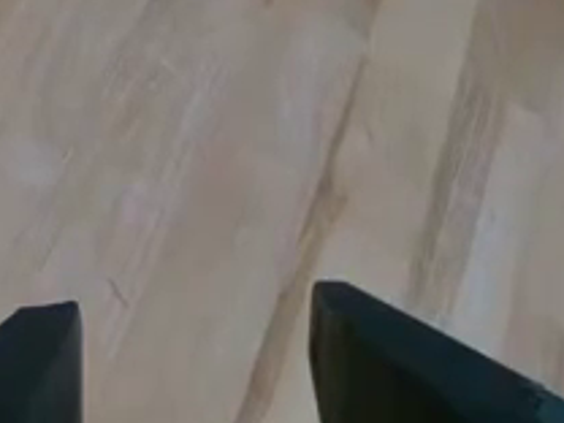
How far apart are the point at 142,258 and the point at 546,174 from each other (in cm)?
20.2

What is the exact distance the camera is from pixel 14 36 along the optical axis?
31.1 cm

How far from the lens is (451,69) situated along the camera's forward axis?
1.368ft

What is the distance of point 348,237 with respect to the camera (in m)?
0.350

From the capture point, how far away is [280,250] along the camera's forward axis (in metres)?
0.332

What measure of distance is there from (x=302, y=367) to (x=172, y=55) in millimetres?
128

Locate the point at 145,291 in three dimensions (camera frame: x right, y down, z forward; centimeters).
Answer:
(-4.7, 2.7, 29.8)

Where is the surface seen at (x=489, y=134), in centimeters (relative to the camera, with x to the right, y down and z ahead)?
(8.8, -3.5, 41.1)

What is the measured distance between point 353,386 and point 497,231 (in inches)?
12.03

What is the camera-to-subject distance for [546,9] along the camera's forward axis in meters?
0.468

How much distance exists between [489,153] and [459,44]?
5.6cm

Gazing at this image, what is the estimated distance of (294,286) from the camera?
1.081 feet

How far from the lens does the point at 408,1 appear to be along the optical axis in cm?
42.1

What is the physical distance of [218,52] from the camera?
0.355 meters

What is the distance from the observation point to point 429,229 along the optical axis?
0.372 metres

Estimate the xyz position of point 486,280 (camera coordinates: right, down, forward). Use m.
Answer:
(0.079, 0.027, 0.375)
